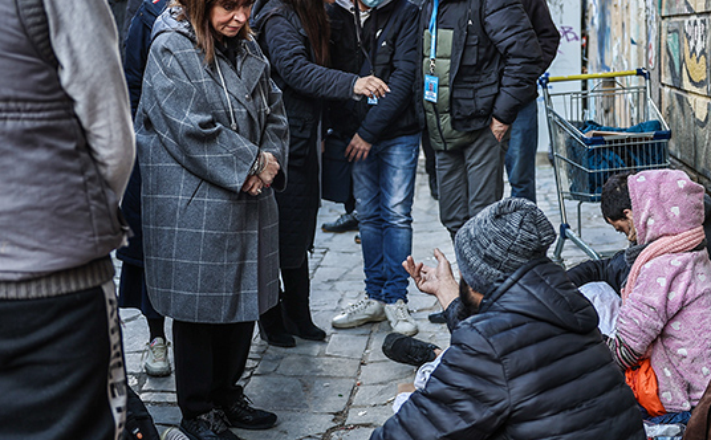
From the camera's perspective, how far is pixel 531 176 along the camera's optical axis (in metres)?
6.26

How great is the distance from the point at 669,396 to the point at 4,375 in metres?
2.62

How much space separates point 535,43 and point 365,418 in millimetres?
2162

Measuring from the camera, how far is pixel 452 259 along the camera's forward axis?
22.9 feet

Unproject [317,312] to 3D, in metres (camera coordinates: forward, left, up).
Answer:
(5.98, 0.22, -0.53)

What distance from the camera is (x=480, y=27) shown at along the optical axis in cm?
532

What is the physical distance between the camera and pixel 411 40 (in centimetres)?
531

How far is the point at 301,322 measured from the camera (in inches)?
212

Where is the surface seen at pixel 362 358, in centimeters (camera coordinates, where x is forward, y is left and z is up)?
(508, -4, -68)

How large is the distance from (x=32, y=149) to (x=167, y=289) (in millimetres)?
1891

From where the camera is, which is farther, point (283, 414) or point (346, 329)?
point (346, 329)

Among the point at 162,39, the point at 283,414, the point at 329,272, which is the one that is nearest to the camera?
the point at 162,39

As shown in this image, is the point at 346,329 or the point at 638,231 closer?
the point at 638,231

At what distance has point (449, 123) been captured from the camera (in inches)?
213

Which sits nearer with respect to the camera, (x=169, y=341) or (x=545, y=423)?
(x=545, y=423)

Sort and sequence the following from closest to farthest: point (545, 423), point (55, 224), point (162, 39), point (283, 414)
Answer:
point (55, 224)
point (545, 423)
point (162, 39)
point (283, 414)

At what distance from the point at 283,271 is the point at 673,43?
3013 millimetres

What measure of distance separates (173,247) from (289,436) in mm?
952

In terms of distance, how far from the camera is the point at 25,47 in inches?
74.6

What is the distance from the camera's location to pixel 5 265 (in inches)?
75.9

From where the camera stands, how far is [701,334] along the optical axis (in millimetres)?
3765

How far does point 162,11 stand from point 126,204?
0.84m

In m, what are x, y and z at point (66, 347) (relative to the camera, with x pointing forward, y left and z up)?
(2.02, 0.56, -0.25)
